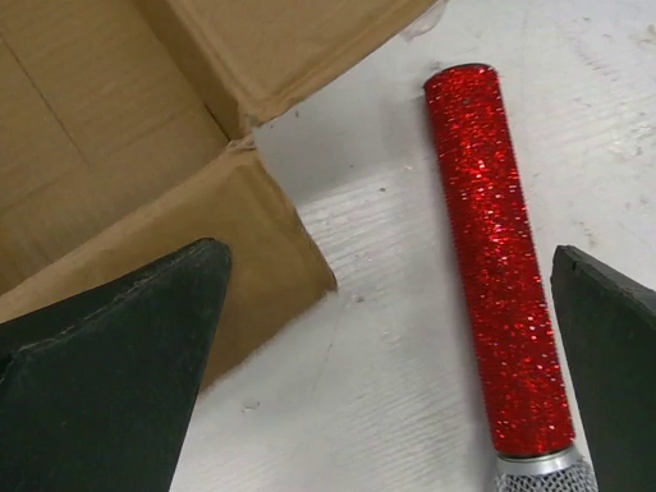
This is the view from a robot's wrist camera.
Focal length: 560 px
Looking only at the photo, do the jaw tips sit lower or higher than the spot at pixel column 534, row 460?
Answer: Higher
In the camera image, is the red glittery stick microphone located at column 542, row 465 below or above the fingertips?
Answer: Below
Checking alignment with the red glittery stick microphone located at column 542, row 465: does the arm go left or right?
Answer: Right
